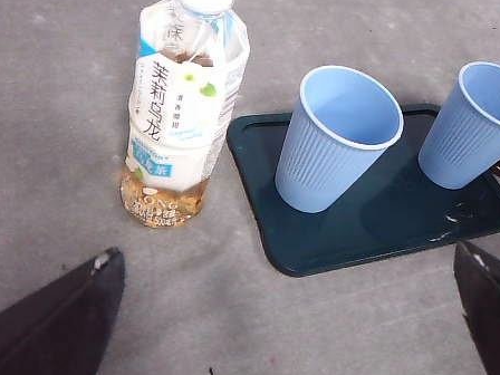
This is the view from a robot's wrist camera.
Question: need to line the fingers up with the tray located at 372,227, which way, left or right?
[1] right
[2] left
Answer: 1

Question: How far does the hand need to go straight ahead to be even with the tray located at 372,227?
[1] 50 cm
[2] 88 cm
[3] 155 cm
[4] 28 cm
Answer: 4

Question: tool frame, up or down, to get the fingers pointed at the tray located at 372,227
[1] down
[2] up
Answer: 1

